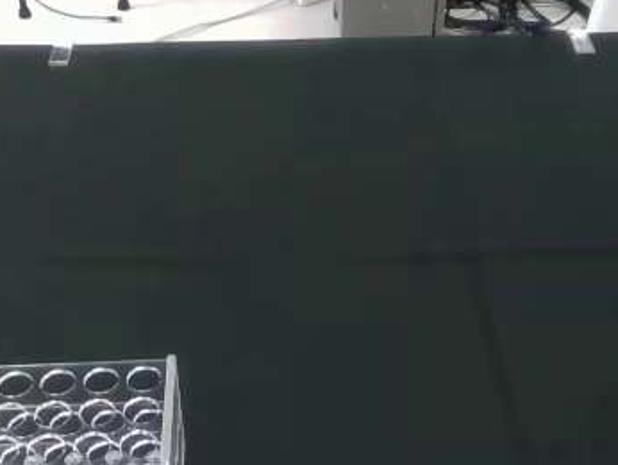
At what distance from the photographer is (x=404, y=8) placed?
7.190ft

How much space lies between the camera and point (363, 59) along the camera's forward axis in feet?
3.431

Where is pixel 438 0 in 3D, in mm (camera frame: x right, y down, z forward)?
(254, -453, 2181)

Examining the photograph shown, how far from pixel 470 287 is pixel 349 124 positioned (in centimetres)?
23.3

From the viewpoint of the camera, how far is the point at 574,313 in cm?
75.8

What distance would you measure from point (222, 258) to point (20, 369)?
174 millimetres

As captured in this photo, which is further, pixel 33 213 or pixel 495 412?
pixel 33 213

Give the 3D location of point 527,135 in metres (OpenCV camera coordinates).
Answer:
(0.187, -0.083, 0.941)

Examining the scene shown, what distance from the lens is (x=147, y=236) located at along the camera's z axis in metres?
0.827

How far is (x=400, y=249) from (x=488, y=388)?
0.153 metres

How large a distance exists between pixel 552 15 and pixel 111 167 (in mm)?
1758

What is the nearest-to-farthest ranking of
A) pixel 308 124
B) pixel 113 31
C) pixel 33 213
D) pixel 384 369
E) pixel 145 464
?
pixel 145 464, pixel 384 369, pixel 33 213, pixel 308 124, pixel 113 31

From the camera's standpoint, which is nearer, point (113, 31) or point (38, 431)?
point (38, 431)

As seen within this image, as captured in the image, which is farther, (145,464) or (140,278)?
(140,278)

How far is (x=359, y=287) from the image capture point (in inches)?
30.70

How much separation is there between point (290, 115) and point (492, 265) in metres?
0.258

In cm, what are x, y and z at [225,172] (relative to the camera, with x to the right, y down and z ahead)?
(-6.8, -4.9, 89.6)

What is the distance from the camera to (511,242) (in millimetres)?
822

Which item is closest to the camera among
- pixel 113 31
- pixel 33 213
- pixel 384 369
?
pixel 384 369

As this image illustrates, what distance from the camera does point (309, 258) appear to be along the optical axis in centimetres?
80.6

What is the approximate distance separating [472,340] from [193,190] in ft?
0.881

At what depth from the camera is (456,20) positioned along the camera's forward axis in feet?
7.982

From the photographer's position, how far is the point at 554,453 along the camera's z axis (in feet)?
2.154
